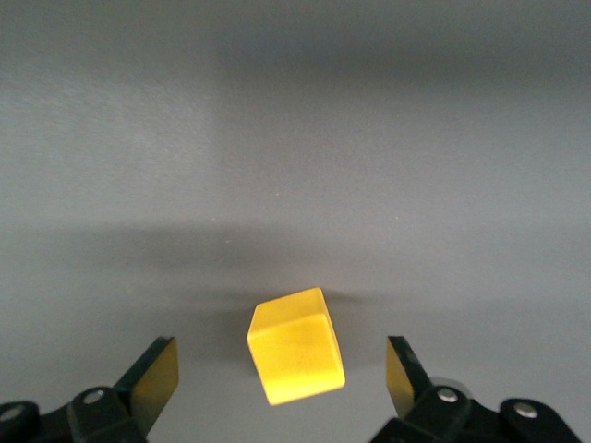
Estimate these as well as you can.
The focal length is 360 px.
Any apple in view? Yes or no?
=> no
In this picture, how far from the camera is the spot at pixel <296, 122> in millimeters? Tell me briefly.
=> Around 242 millimeters.
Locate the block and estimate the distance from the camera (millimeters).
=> <295, 346>, 208 millimeters
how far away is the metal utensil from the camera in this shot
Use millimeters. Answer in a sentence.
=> I can't answer that: there isn't a metal utensil in the photo.
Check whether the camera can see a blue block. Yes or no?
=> no
